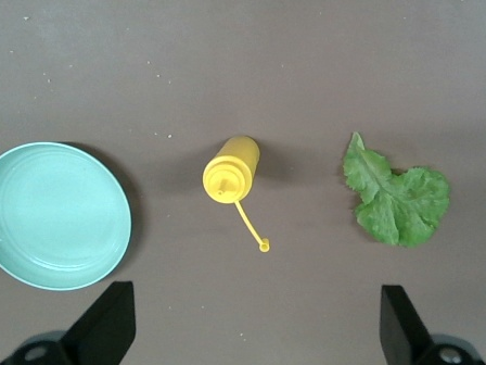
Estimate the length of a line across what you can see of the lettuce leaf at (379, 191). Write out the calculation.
Physical size ≈ 14.4 cm
Edges: (343, 174), (440, 221)
Size in the image = √((440 − 343)² + (221 − 174)²) = 108 px
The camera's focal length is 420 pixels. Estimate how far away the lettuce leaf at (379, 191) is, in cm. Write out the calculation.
Distance from the camera = focal length × physical size ÷ size in the image = 420 × 14.4 ÷ 108 = 56.0 cm
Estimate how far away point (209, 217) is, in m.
0.556
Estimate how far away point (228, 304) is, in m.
0.581
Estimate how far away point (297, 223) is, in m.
0.559
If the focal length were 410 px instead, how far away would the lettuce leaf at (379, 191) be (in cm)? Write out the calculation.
Distance from the camera = focal length × physical size ÷ size in the image = 410 × 14.4 ÷ 108 = 54.7 cm
